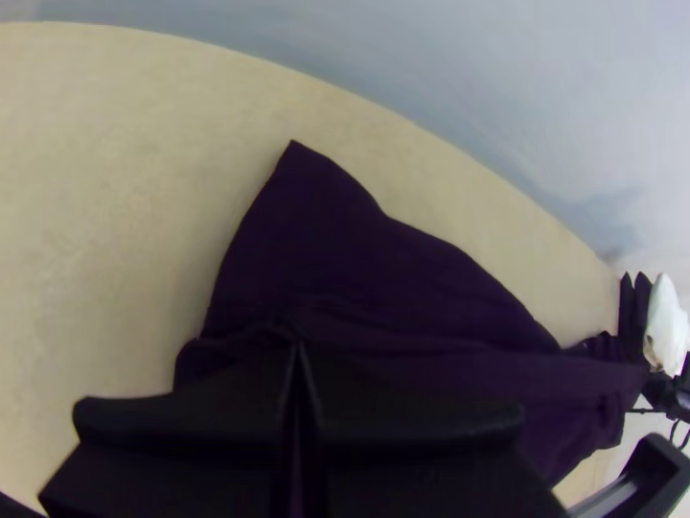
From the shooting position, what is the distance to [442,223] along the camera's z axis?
22.9 centimetres

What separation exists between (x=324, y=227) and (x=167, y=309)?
83 mm

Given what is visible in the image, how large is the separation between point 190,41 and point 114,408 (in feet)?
0.673

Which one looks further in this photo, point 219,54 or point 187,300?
point 219,54

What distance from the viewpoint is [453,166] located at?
0.823 feet

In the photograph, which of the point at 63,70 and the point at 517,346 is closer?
the point at 63,70

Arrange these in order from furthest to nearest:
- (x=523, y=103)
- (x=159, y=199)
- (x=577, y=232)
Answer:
(x=577, y=232) > (x=523, y=103) > (x=159, y=199)

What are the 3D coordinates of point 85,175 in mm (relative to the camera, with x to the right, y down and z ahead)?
(-121, -42, 118)

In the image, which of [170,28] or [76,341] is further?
[170,28]

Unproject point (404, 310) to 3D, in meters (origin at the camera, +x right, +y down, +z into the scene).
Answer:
(0.035, 0.029, 0.188)

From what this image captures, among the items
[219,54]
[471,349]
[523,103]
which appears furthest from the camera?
[523,103]

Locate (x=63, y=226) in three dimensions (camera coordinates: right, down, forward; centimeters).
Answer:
(-12.6, -1.6, 11.0)

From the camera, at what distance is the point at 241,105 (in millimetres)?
166

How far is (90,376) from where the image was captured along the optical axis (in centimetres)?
10.6

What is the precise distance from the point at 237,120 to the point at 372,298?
122mm

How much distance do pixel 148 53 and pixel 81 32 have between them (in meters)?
0.055

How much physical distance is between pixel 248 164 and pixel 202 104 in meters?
0.045

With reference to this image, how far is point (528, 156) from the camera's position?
434 mm

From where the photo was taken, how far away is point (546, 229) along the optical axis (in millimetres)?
331

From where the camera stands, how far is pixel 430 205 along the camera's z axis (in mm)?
226

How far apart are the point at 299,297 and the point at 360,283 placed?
0.035 metres

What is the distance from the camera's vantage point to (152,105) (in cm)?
13.9

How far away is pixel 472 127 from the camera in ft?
1.299
